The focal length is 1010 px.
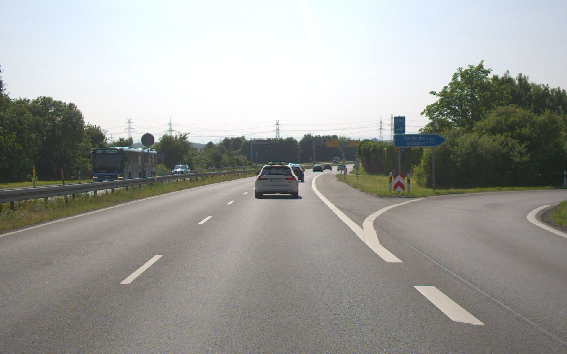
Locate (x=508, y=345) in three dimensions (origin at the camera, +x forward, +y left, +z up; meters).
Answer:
(8.51, -1.90, -1.44)

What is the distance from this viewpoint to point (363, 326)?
9.45m

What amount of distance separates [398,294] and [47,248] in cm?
799

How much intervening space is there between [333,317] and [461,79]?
223 ft

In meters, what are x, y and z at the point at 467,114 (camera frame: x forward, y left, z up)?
(75.27, -13.84, 4.33)

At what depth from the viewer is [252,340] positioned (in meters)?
8.74

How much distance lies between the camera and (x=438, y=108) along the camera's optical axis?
250ft

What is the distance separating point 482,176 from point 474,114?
37.3ft

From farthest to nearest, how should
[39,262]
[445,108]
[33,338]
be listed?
1. [445,108]
2. [39,262]
3. [33,338]

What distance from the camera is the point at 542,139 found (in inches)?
2560

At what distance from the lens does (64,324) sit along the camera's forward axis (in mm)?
9463

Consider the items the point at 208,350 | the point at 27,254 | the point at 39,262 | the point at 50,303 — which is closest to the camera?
the point at 208,350

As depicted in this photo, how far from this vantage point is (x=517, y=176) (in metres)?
62.8

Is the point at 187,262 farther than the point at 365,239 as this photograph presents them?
No

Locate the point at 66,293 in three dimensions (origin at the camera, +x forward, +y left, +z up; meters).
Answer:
(11.69, 2.48, -1.37)

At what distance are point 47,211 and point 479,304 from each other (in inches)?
747

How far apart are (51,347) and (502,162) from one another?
57.0 m

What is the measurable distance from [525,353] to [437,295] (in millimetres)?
3581

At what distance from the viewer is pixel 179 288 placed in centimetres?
1206

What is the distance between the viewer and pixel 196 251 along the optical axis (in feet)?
56.3

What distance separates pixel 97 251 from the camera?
56.0 ft

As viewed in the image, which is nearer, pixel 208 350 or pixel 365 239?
pixel 208 350

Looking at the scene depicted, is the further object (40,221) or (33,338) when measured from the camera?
(40,221)
